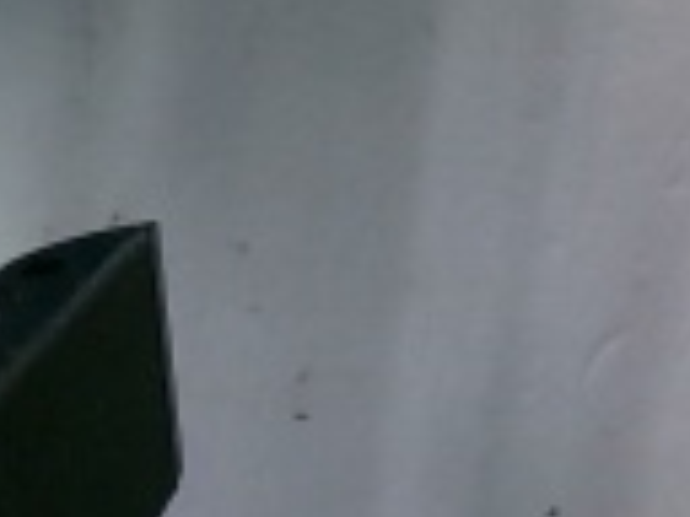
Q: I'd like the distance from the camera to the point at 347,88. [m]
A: 0.198
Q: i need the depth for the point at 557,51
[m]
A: 0.189
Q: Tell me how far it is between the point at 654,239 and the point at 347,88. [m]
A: 0.057
